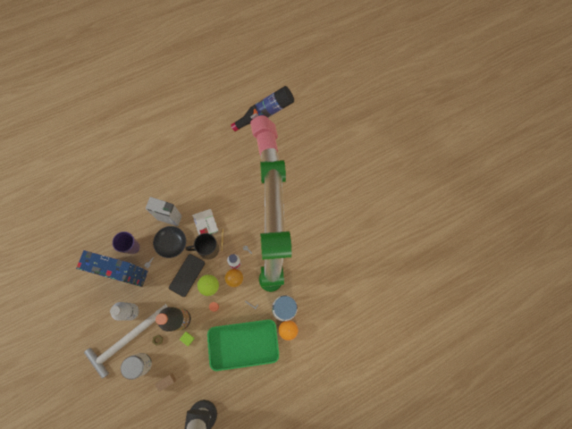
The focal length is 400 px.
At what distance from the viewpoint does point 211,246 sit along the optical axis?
1513 mm

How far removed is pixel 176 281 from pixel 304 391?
0.601 metres

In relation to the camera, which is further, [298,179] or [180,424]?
[298,179]

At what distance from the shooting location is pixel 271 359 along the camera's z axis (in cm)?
142.6

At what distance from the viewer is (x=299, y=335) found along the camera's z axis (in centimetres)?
145.7

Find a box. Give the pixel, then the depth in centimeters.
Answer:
(164,211), 137.0 centimeters

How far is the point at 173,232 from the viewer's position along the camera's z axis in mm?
1514

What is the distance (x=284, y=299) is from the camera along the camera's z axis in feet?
4.423

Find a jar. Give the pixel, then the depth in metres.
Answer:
(284, 307), 1.341 metres

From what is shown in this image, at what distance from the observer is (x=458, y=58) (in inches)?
71.13

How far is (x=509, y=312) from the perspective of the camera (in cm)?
153.0

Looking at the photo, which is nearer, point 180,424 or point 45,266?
point 180,424

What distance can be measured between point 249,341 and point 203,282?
0.270 meters

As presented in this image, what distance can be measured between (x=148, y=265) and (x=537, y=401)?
1498 millimetres

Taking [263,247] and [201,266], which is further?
[201,266]

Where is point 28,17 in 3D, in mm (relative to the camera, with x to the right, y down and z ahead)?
(-1099, -840, 1711)

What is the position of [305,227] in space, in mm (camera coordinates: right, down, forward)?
(75, 50, 1560)

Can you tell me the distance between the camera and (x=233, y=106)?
1670 millimetres

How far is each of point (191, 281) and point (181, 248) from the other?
125 millimetres

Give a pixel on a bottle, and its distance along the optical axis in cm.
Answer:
(266, 106), 128.9 cm
